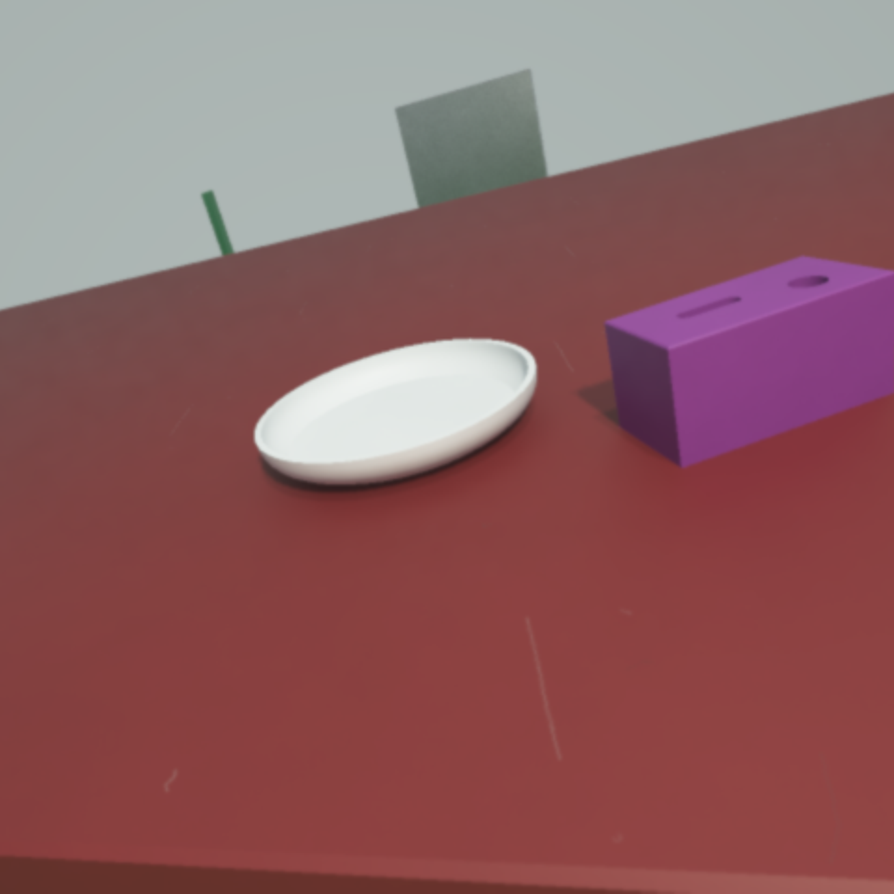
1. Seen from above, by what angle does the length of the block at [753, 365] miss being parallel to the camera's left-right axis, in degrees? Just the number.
17
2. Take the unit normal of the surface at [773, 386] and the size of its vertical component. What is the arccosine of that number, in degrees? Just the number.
90
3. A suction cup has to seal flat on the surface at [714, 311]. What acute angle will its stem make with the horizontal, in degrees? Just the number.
87
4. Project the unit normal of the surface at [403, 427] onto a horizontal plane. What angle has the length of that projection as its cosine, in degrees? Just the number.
90
